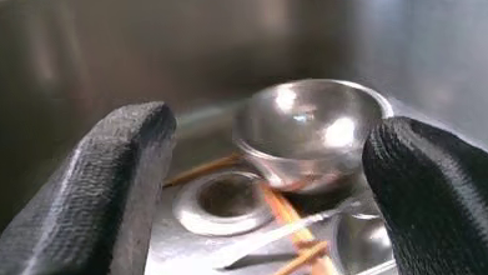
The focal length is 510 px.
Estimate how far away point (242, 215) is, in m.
0.480
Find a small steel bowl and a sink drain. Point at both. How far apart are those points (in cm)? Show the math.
Small steel bowl: at (300, 129), depth: about 52.4 cm
Sink drain: at (222, 204), depth: about 49.8 cm
Gap in the image plane: about 10.6 cm
Depth gap = 52.4 - 49.8 = 2.6 cm
Straight-line distance = sqrt(gap in the image plane^2 + depth gap^2) = sqrt(10.6^2 + 2.6^2) = 10.9 cm
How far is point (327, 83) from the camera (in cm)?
54.5
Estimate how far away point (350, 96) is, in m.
0.526
